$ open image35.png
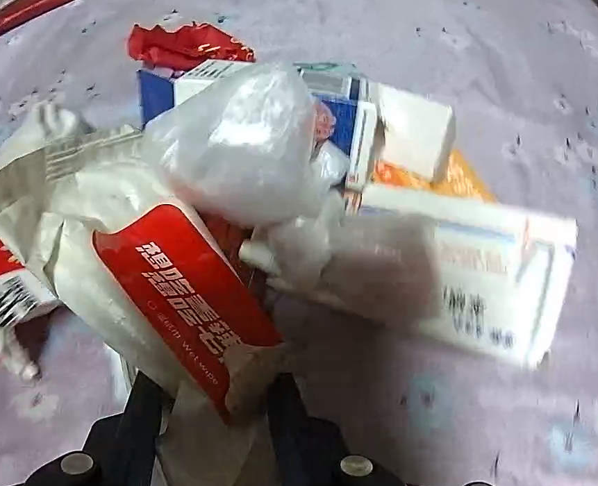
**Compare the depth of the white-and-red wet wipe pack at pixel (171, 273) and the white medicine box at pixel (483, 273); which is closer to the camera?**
The white-and-red wet wipe pack.

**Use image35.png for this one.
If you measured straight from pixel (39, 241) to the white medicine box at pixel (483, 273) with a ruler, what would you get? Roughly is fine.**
5 inches.

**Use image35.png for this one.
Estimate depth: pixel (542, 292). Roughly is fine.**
5 inches.

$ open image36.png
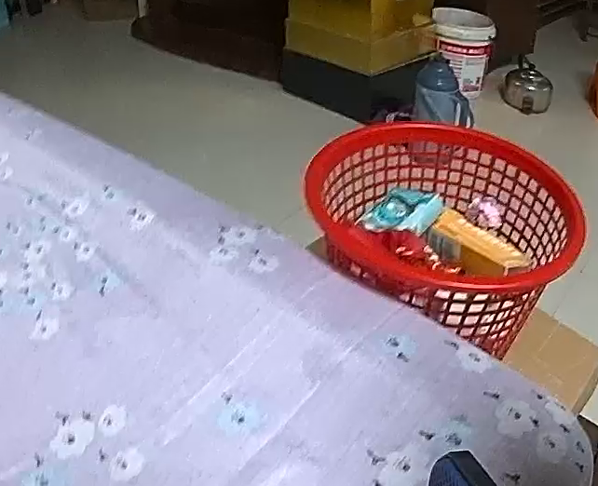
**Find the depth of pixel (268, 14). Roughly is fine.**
103 inches.

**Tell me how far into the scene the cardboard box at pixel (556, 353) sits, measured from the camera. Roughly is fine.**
21 inches.

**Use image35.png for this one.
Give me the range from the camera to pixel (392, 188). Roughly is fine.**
6 inches.

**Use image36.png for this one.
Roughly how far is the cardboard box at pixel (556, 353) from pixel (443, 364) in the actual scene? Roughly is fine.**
11 inches.

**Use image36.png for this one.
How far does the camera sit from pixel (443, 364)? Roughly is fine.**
12 inches.

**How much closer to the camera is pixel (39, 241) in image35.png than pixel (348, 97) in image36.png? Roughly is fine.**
83 inches.

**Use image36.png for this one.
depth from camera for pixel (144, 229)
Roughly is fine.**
16 inches.

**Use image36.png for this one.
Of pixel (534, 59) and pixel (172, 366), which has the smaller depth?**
Pixel (172, 366).

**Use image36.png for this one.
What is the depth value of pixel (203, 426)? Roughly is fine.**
11 inches.

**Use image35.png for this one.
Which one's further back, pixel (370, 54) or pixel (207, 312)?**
Pixel (370, 54).

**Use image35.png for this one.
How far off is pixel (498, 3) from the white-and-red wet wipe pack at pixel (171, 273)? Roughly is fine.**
16 inches.

